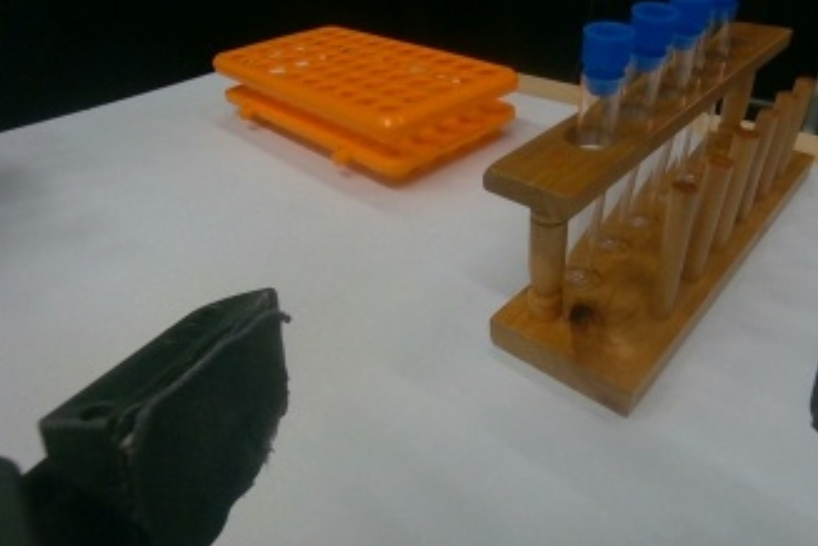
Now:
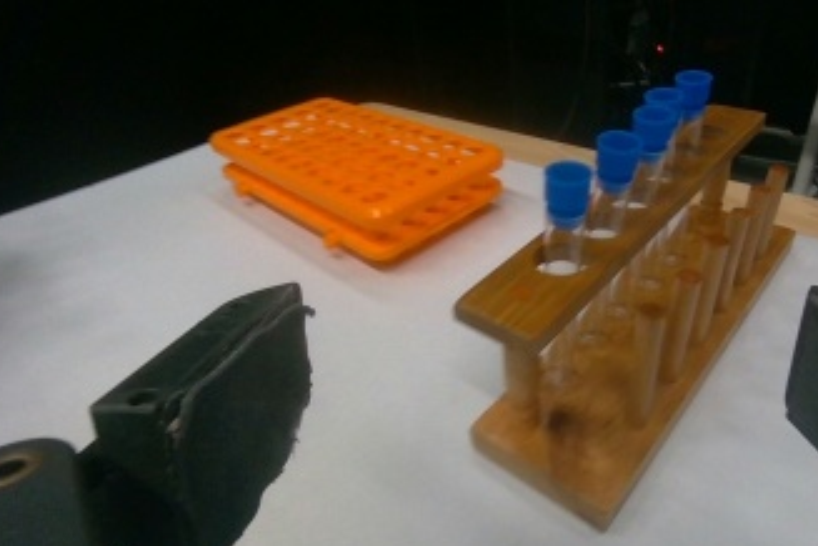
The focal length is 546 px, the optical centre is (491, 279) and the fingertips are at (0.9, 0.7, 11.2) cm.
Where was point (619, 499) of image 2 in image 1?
[643, 384]
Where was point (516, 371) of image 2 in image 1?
[543, 250]
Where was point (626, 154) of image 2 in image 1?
[663, 20]
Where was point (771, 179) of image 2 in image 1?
[798, 88]
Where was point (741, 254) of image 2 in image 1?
[766, 159]
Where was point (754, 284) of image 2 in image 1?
[774, 200]
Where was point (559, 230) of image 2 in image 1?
[593, 104]
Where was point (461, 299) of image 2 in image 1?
[492, 166]
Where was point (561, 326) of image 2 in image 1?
[596, 192]
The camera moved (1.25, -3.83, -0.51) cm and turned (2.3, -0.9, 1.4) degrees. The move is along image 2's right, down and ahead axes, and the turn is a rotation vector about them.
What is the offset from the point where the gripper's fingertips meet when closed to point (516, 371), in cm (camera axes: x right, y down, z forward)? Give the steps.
In image 1: (543, 250)
Lens distortion: small
With the camera's turn undone = (543, 250) rotated by (-2.3, 0.9, -1.4) degrees = (551, 271)
Shift in y = 271 - 371 = -100 px
Pixels from centre = 271 - 279 = -8 px
Depth = (focal length · move down - pixels from centre · move ahead) / shift = (546 · (-3.83) - (-8) · (-0.51)) / (-100) = (-2091.18 - 4.08) / (-100) = -2095.26 / (-100) = 21.0 cm
Right of the camera = (x - centre x) · depth / focal length = (516 - 491) · 21.0 / 546 = 1.0 cm
Down from the camera = (y - centre y) · depth / focal length = (371 - 279) · 21.0 / 546 = 3.5 cm
Offset = (right, down, depth) - fingertips = (1.0, 3.5, 21.0) - (0.9, 0.7, 11.2) = (0.1, 2.8, 9.8) cm
Between the fingers? no
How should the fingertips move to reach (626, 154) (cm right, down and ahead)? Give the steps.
In image 1: (663, 20)
Lens distortion: small
With the camera's turn undone = (663, 20) rotated by (-2.3, 0.9, -1.4) degrees = (663, 41)
Shift in y = 41 - 154 = -113 px
Pixels from centre = 41 - 279 = -238 px
Depth = (focal length · move down - pixels from centre · move ahead) / shift = (546 · (-3.83) - (-238) · (-0.51)) / (-113) = (-2091.18 - 121.38) / (-113) = -2212.56 / (-113) = 19.6 cm
Right of the camera = (x - centre x) · depth / focal length = (626 - 491) · 19.6 / 546 = 4.8 cm
Down from the camera = (y - centre y) · depth / focal length = (154 - 279) · 19.6 / 546 = -4.5 cm
Offset = (right, down, depth) - fingertips = (4.8, -4.5, 19.6) - (0.9, 0.7, 11.2) = (3.9, -5.2, 8.4) cm
Between the fingers? no
